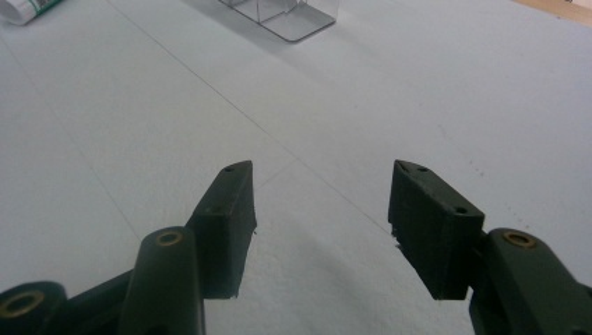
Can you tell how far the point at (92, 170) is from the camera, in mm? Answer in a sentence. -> The distance from the camera to the point at (92, 170) comes out to 174 mm.
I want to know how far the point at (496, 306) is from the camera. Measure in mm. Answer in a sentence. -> Seen from the camera, the point at (496, 306) lies at a depth of 61 mm.
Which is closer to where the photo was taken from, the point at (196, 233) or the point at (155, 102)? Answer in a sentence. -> In this photo, of the point at (196, 233) and the point at (155, 102), the one closer to the camera is the point at (196, 233).
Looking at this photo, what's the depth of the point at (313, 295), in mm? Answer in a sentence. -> The point at (313, 295) lies at roughly 137 mm from the camera.
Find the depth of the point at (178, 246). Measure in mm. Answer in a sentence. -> The point at (178, 246) appears at a camera distance of 65 mm.
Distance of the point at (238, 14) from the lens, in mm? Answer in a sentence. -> Judging by eye, the point at (238, 14) is 280 mm from the camera.
